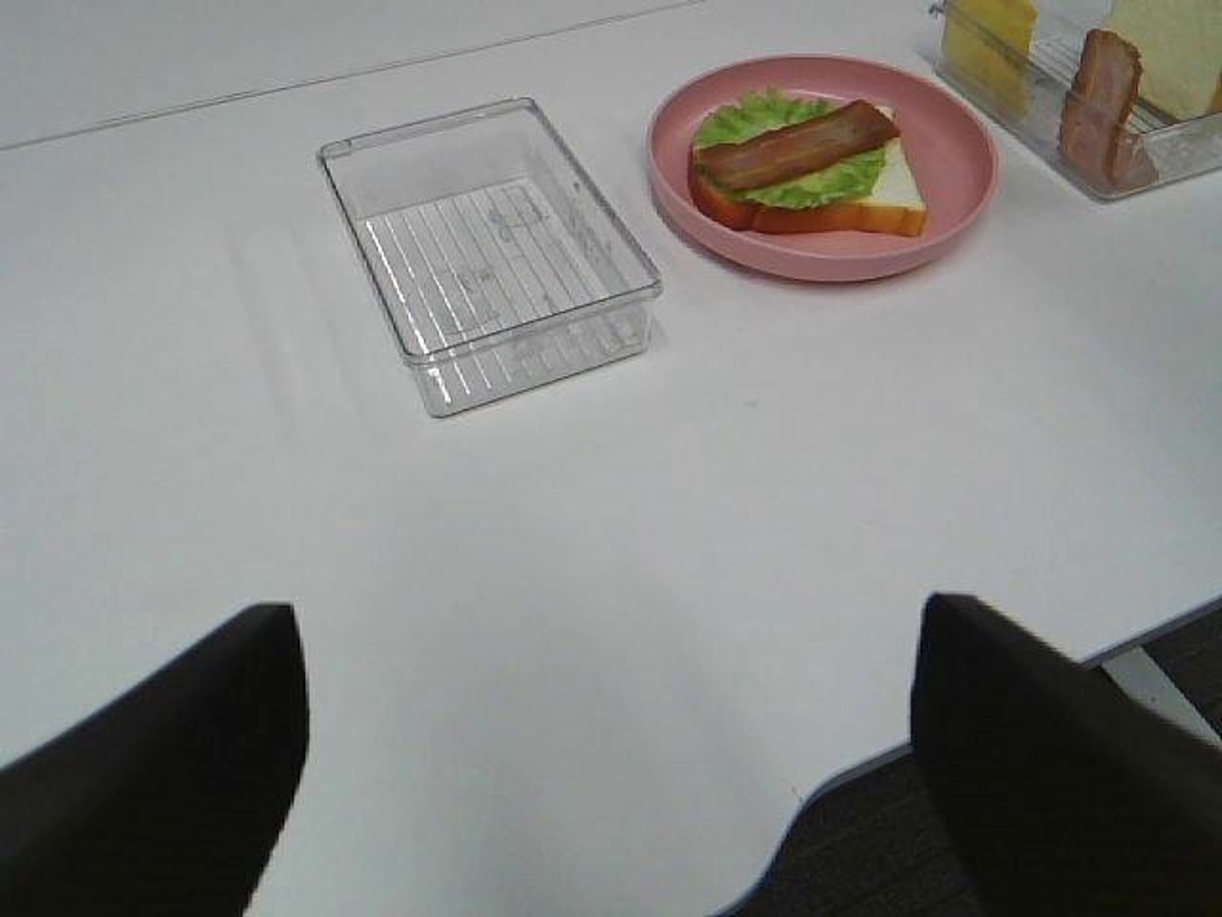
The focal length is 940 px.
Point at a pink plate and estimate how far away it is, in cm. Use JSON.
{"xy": [948, 144], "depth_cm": 59.4}
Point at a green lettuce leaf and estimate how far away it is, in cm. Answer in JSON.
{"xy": [850, 180], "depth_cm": 55.3}
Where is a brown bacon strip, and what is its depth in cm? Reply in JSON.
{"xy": [783, 153], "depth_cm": 56.5}
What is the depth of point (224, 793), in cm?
9.7
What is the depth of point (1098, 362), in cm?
49.7
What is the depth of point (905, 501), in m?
0.44
